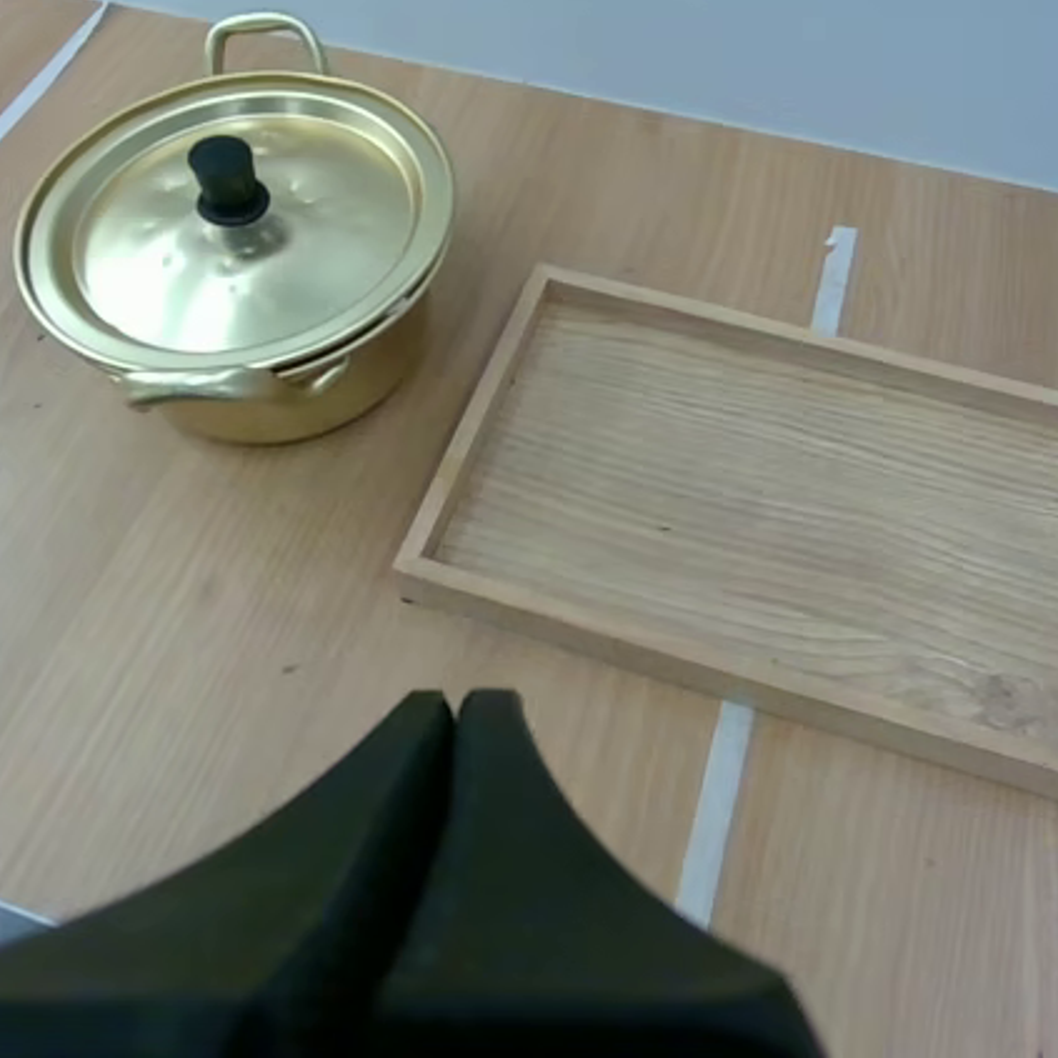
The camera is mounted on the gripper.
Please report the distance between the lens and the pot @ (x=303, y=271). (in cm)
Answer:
The camera is 36.4 centimeters from the pot @ (x=303, y=271).
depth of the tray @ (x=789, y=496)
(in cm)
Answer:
Looks like 38.8 centimeters.
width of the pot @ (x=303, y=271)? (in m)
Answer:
About 0.169 meters.
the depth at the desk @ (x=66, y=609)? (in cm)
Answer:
Depth: 37.2 centimeters.
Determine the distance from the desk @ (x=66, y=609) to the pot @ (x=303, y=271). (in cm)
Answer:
About 16.0 centimeters, straight-line.
